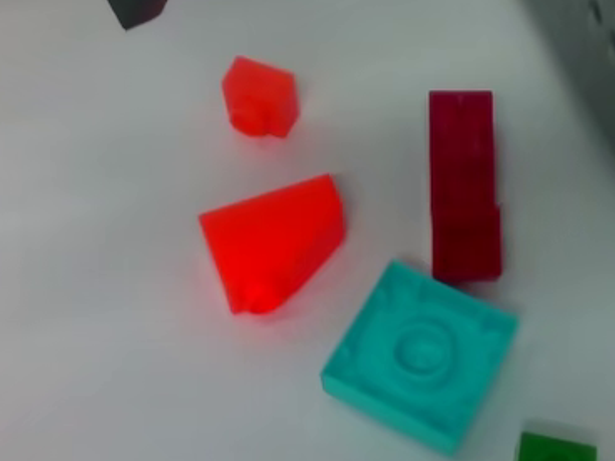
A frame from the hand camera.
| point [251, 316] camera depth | 230mm |
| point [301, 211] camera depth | 227mm |
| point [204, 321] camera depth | 231mm |
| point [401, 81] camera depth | 263mm |
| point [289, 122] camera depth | 255mm |
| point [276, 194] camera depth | 229mm |
